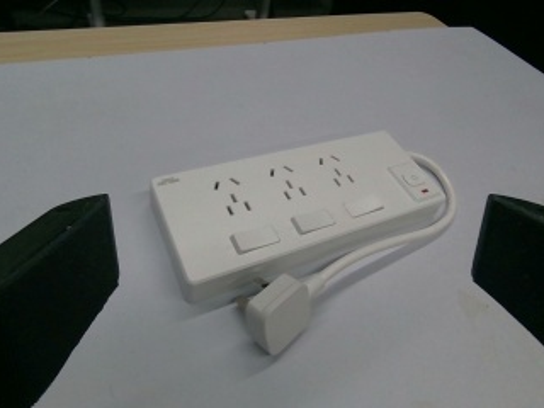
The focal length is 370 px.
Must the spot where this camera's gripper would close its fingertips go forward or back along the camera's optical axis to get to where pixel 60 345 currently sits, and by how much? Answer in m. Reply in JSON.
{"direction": "back", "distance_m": 0.042}

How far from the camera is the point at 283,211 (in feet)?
0.836

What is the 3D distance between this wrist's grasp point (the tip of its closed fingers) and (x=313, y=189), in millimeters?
163

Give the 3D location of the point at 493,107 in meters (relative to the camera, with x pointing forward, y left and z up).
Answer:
(0.450, -0.271, 0.118)

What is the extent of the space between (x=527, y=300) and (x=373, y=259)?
0.641 feet

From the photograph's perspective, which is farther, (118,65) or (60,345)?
(118,65)

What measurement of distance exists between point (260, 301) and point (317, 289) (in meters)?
0.040

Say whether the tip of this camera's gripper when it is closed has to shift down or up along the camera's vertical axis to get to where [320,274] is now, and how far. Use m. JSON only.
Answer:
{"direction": "down", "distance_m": 0.042}

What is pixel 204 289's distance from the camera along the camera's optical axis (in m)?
0.222

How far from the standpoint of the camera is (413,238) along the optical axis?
0.276 meters

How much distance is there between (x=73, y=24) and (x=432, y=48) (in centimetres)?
177.8

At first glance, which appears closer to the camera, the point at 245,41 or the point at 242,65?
the point at 242,65

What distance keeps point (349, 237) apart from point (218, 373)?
0.398ft

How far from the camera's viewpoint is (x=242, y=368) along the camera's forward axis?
0.209 metres

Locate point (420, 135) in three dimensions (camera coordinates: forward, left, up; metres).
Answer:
(0.381, -0.154, 0.071)

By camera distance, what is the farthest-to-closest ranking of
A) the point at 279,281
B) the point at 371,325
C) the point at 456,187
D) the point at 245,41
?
the point at 245,41
the point at 456,187
the point at 371,325
the point at 279,281

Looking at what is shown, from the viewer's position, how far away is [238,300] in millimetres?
231

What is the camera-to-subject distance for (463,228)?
307 millimetres

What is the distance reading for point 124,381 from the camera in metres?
0.194

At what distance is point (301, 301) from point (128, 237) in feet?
0.410

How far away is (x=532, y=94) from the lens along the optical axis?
1.622 feet

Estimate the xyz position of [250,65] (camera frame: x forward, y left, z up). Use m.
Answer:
(0.411, 0.024, 0.155)

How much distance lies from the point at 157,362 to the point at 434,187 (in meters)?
0.235

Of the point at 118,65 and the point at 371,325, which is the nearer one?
the point at 371,325

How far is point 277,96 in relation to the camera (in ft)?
1.251

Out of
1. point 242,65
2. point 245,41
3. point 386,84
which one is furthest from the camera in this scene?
point 245,41

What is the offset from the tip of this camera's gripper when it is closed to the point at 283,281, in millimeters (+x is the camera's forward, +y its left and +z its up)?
(101, 3, -42)
